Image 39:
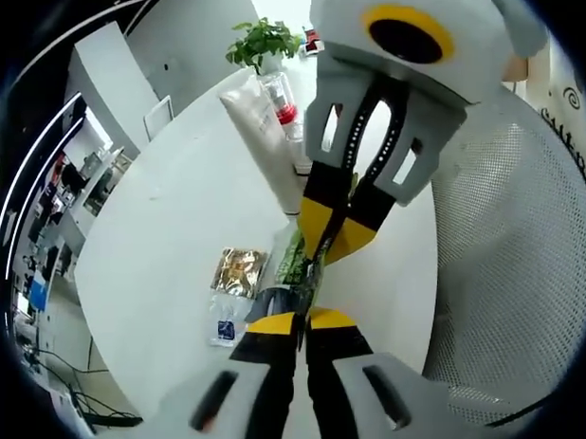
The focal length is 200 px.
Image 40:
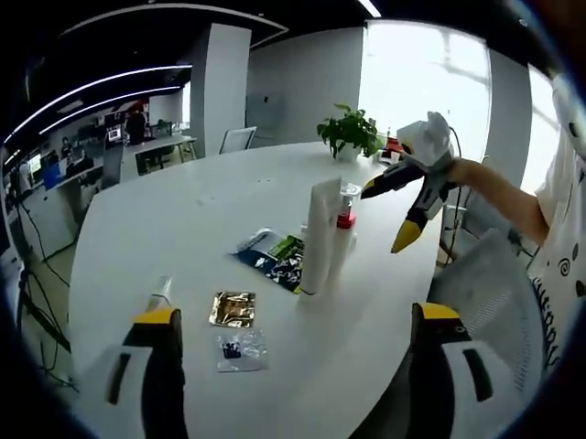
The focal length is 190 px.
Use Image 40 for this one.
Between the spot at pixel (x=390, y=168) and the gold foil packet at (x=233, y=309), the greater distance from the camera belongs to the spot at pixel (x=390, y=168).
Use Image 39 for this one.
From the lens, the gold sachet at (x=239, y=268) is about 0.244 m away.
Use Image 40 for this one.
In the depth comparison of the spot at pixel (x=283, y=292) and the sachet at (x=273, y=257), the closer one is the spot at pixel (x=283, y=292).
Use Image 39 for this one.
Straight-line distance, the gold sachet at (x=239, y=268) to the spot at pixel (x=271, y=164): 0.145 m.
